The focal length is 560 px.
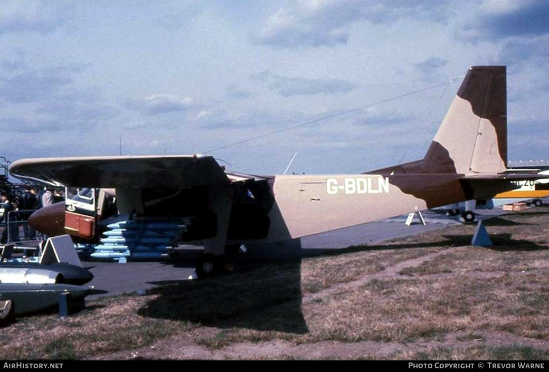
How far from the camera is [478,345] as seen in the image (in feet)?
18.5

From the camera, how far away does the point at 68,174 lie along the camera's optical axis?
775cm

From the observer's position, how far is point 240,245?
47.2ft

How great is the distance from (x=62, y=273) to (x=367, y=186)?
692 cm

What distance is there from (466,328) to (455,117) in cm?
853

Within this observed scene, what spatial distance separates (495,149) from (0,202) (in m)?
23.2

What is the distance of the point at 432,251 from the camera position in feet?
43.4

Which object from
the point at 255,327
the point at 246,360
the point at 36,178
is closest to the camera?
the point at 246,360

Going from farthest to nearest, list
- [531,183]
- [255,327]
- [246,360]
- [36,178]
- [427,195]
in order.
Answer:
1. [531,183]
2. [427,195]
3. [36,178]
4. [255,327]
5. [246,360]

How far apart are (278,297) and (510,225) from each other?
15.3 meters

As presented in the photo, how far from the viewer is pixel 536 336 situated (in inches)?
231

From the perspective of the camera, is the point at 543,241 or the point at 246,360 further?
the point at 543,241

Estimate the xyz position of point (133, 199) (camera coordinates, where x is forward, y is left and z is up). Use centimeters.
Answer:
(1104, 281, -26)

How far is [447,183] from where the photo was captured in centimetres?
1326

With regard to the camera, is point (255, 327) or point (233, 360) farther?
point (255, 327)

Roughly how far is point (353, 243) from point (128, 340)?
11092 millimetres

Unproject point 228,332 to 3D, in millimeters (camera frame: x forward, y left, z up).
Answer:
(6465, 531, -1708)

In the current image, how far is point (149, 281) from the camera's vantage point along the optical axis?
10.7m

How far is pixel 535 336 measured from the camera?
588 cm

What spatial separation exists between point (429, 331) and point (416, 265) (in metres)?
4.97

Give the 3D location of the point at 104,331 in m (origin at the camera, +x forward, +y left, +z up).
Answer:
(6.68, 2.04, -1.75)

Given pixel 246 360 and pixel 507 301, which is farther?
pixel 507 301

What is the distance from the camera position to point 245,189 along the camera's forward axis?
12.4 m
